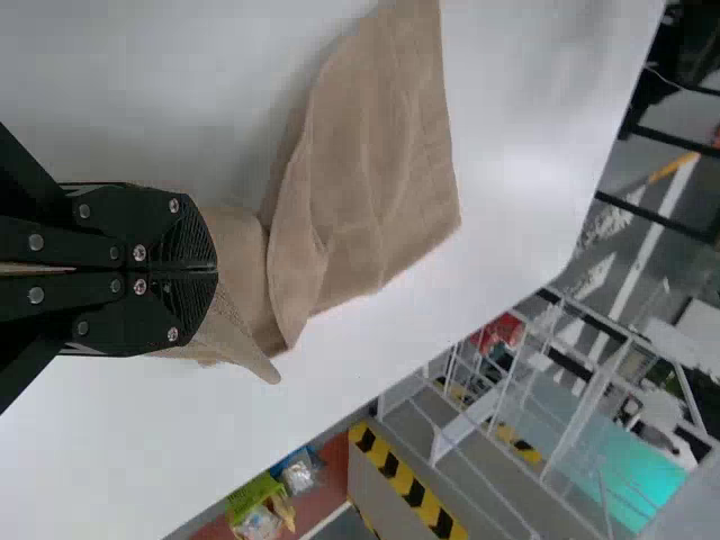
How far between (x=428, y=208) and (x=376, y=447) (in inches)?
83.64

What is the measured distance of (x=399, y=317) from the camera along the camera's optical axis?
667 mm

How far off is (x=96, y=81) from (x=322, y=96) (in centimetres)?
16.7

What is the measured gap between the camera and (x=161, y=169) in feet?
1.084

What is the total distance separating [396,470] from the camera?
2.294m

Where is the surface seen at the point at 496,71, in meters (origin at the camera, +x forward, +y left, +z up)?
(0.538, -0.161, 0.240)

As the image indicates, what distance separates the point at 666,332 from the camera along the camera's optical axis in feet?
26.791

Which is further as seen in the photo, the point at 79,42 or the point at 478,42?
the point at 478,42

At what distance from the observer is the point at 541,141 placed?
694 millimetres

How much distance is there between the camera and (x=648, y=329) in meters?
7.596

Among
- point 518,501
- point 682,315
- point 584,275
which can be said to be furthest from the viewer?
point 682,315

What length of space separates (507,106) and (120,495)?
0.653 meters

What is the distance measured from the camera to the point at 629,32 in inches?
27.63

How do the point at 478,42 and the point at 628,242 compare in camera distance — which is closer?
the point at 478,42

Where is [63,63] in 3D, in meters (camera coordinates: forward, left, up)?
(0.264, 0.181, 0.123)

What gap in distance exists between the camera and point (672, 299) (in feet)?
26.085

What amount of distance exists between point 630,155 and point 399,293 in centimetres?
362.2

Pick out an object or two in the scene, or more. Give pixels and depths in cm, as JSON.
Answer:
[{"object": "towel", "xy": [371, 169], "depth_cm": 46.4}]
